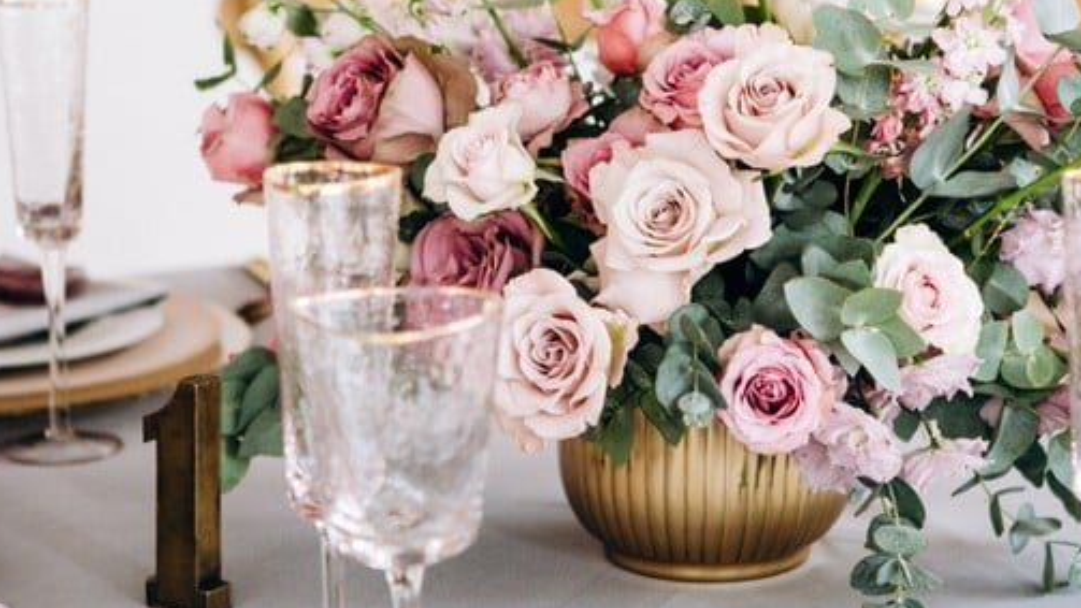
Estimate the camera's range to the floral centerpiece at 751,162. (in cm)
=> 168.8cm from the camera.
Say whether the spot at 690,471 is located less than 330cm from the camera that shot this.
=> Yes
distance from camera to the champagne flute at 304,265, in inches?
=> Depth: 62.9in.
